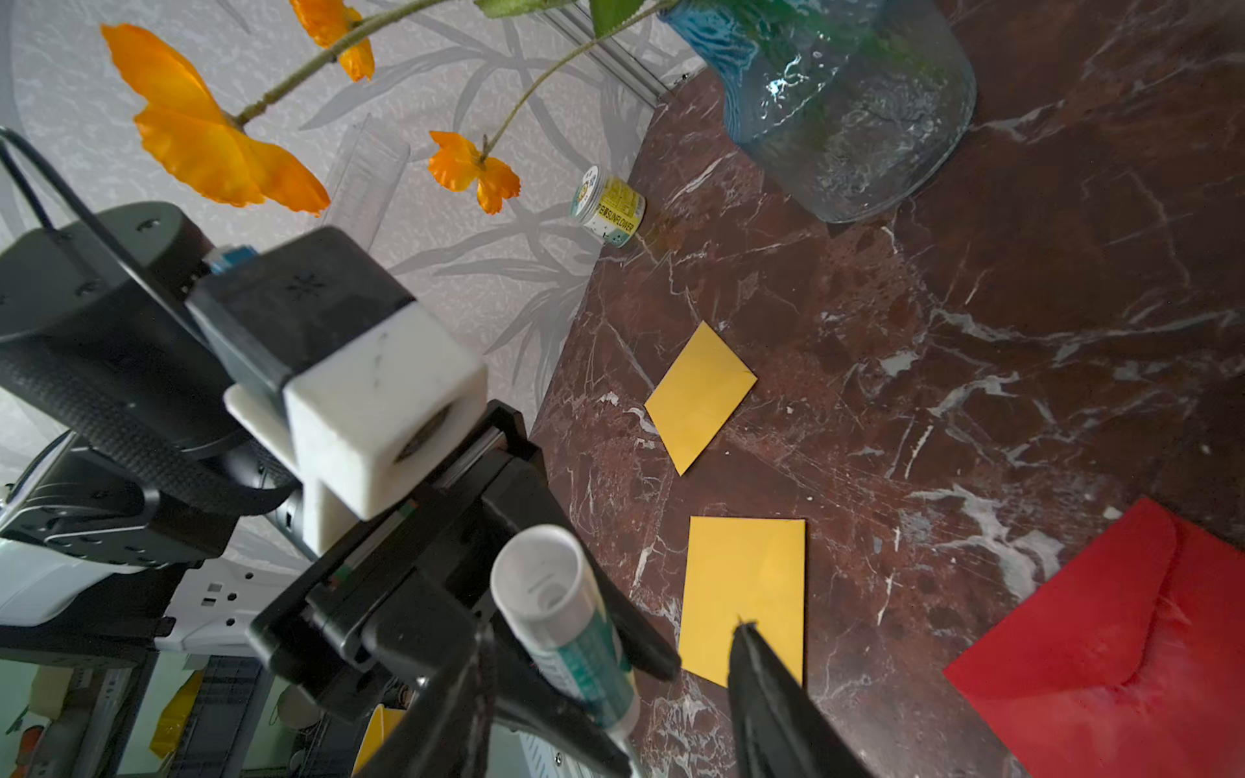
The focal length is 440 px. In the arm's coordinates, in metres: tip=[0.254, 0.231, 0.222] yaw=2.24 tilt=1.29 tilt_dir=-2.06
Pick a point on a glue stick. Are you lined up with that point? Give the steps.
Glue stick: pixel (542, 581)
Spot straight below the gripper: (1000, 687)
Offset right in the picture: about -0.013 m
Offset up in the picture: about 0.012 m
Picture right, in the arm's axes = (cos(yaw), sin(yaw)) = (cos(2.24), sin(2.24)) = (-0.620, 0.784)
Picture up, in the arm's axes = (-sin(yaw), cos(yaw)) = (-0.784, -0.620)
Move = offset right * picture right + offset up * picture up = -0.013 * (-0.620, 0.784) + 0.012 * (-0.784, -0.620) = (-0.001, -0.018) m
New position = tip + move = (0.254, 0.231) + (-0.001, -0.018) = (0.253, 0.213) m
Distance to move = sqrt((-0.001)^2 + (-0.018)^2) = 0.018 m
Lined up (within 0.02 m)? 0.018 < 0.02, so yes
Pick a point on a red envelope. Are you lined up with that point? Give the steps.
Red envelope: pixel (1104, 679)
Spot straight below the gripper: (1000, 687)
Offset right in the picture: about 0.035 m
Offset up in the picture: about 0.001 m
Picture right, in the arm's axes = (cos(yaw), sin(yaw)) = (cos(2.24), sin(2.24)) = (-0.620, 0.784)
Picture up, in the arm's axes = (-sin(yaw), cos(yaw)) = (-0.784, -0.620)
Move = offset right * picture right + offset up * picture up = 0.035 * (-0.620, 0.784) + 0.001 * (-0.784, -0.620) = (-0.022, 0.027) m
New position = tip + move = (0.254, 0.231) + (-0.022, 0.027) = (0.232, 0.258) m
Distance to move = sqrt((-0.022)^2 + 0.027^2) = 0.035 m
Lined up (within 0.02 m)? 0.035 >= 0.02, so no
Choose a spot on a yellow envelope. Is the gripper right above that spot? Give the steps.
Yellow envelope: pixel (707, 382)
Spot straight below the gripper: (1000, 687)
Offset right in the picture: about -0.137 m
Offset up in the picture: about 0.237 m
Picture right, in the arm's axes = (cos(yaw), sin(yaw)) = (cos(2.24), sin(2.24)) = (-0.620, 0.784)
Picture up, in the arm's axes = (-sin(yaw), cos(yaw)) = (-0.784, -0.620)
Move = offset right * picture right + offset up * picture up = -0.137 * (-0.620, 0.784) + 0.237 * (-0.784, -0.620) = (-0.101, -0.254) m
New position = tip + move = (0.254, 0.231) + (-0.101, -0.254) = (0.153, -0.023) m
Distance to move = sqrt((-0.101)^2 + (-0.254)^2) = 0.273 m
Lined up (within 0.02 m)? 0.273 >= 0.02, so no
